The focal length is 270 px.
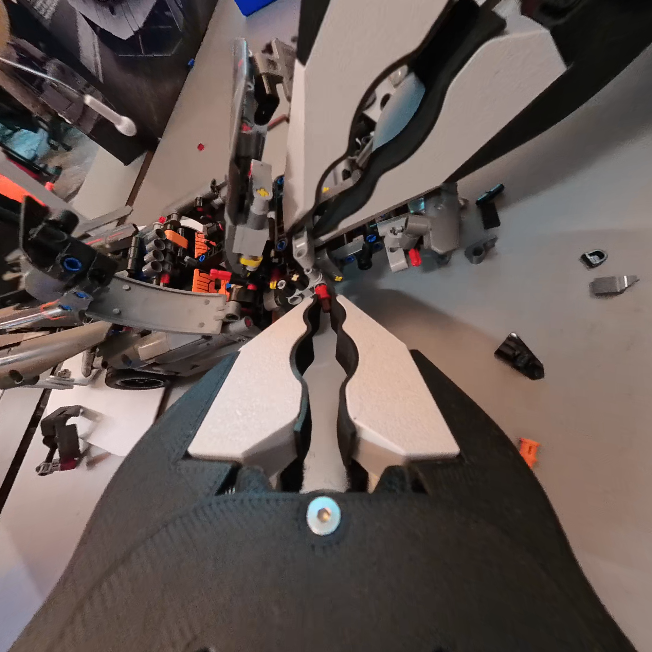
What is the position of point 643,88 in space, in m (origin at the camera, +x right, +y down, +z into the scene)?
(0.176, -0.132, 0.152)

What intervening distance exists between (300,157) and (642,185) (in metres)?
0.17

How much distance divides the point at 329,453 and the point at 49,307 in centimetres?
17.5

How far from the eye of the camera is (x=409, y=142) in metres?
0.10

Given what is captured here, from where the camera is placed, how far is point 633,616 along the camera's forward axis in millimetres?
100

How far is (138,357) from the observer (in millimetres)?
169

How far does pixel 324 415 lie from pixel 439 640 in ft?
0.44

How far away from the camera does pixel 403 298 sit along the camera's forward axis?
0.563 feet

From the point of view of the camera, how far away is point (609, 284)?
12.9cm

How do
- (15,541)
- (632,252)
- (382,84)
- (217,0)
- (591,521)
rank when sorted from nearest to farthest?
(591,521), (632,252), (382,84), (15,541), (217,0)

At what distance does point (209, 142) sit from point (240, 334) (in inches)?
11.75

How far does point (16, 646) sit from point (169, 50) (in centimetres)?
57.6

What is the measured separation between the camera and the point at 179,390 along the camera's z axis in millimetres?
224

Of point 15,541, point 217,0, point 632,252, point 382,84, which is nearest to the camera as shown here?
point 632,252

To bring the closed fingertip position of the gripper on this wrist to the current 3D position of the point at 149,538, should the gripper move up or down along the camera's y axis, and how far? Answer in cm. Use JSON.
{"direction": "down", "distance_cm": 5.2}

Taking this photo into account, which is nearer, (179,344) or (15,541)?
(179,344)

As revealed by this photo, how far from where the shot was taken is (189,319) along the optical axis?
0.14 m

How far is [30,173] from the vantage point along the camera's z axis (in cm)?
283.2

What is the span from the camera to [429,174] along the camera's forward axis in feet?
0.33

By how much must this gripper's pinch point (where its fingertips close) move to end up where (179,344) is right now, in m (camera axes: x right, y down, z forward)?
(-0.084, 0.026, 0.005)

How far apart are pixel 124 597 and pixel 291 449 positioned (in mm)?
38

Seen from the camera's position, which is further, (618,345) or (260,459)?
(618,345)

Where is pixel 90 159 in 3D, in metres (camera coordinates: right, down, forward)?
(-2.146, -1.514, 2.492)

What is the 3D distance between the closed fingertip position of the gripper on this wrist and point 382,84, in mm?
128

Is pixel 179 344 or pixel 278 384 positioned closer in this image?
pixel 278 384

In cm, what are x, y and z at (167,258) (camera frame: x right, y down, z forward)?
(-9.5, -4.1, 16.4)

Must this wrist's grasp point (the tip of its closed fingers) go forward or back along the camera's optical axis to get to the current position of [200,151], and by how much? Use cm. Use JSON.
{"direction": "forward", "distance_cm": 17.4}
